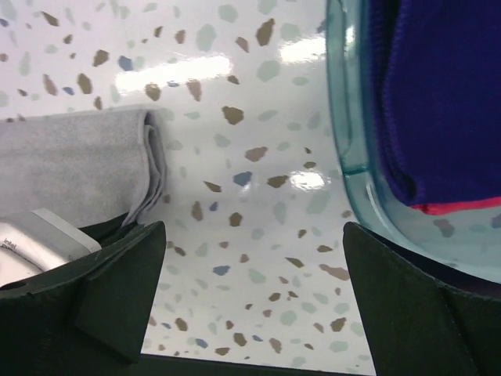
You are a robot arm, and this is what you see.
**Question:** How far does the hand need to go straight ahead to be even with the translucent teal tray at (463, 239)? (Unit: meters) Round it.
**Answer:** 0.05 m

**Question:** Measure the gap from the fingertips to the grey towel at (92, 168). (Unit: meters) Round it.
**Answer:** 0.23 m

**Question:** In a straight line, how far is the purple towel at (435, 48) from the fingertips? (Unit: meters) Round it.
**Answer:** 0.16 m

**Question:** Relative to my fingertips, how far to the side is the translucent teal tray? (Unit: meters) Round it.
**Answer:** 0.17 m to the right

